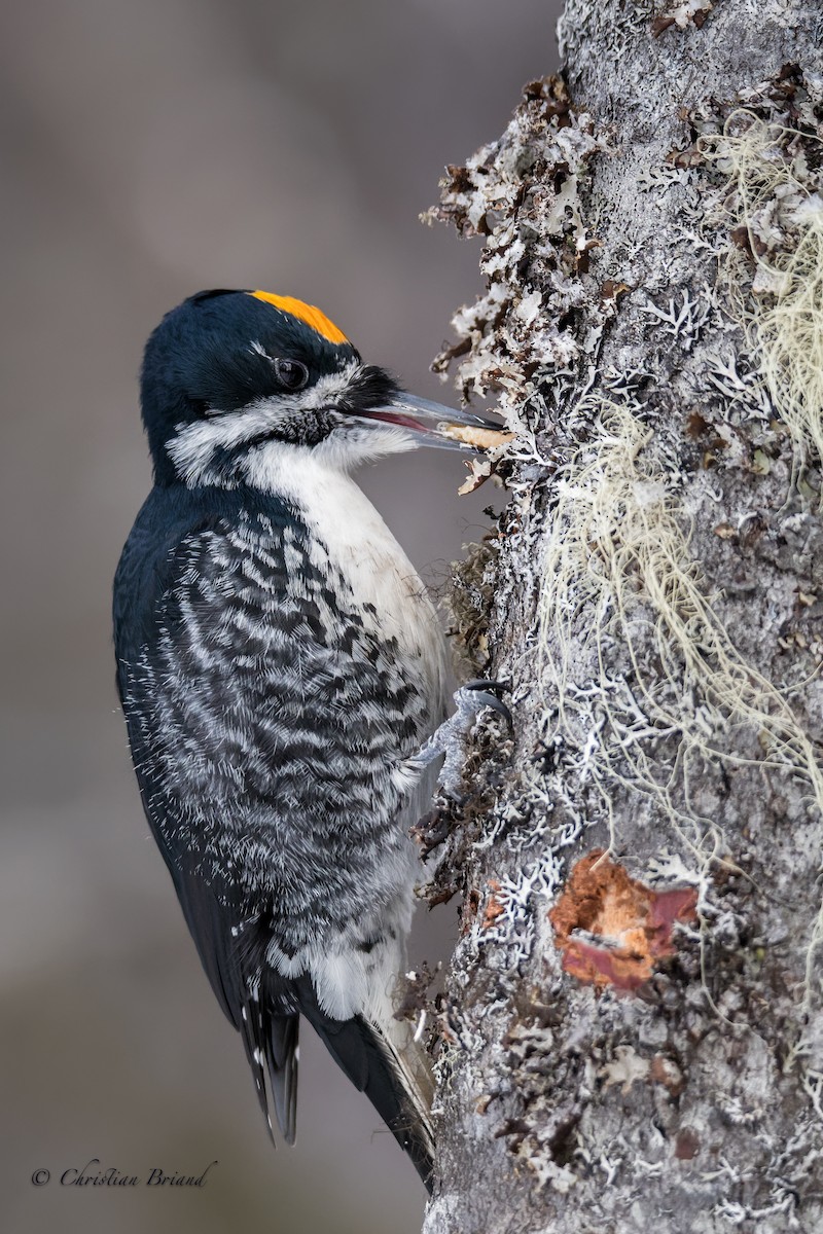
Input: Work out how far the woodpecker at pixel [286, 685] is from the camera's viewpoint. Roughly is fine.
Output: 35cm
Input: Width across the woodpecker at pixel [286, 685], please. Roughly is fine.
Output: 7cm
